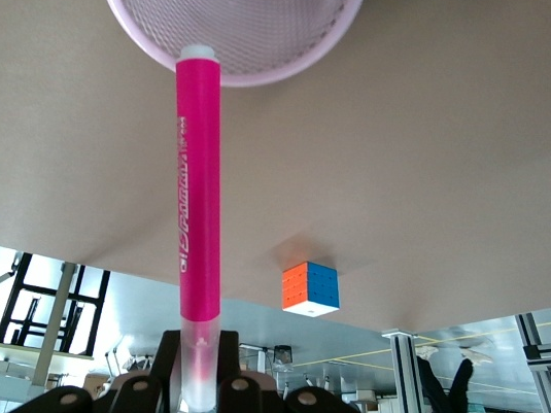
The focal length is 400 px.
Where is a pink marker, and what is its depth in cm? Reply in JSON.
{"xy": [200, 188], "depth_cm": 13.0}
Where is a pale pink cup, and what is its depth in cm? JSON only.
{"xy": [232, 12], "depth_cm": 18.8}
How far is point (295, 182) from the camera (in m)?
0.404
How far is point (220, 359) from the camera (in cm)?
13.6
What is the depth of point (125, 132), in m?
0.345
